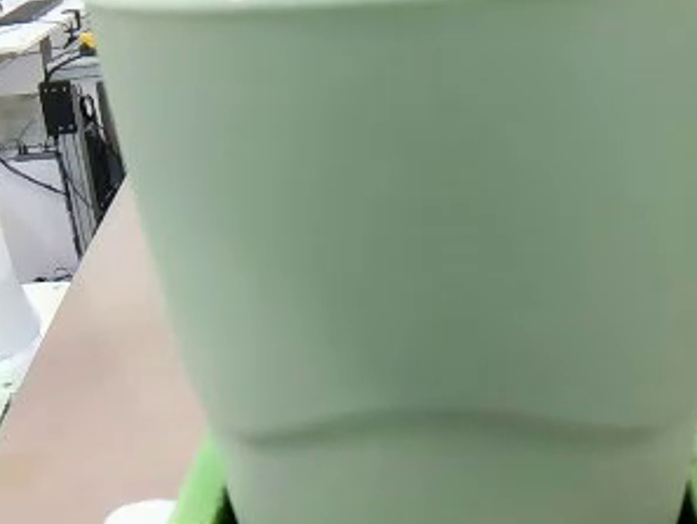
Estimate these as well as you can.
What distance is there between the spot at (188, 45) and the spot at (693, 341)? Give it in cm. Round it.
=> My estimate is 6 centimeters.
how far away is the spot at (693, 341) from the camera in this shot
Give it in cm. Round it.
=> Depth: 9 centimeters.
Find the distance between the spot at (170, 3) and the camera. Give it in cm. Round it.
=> Depth: 7 centimeters.
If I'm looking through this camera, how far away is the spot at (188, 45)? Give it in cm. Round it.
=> Somewhere near 7 centimeters.
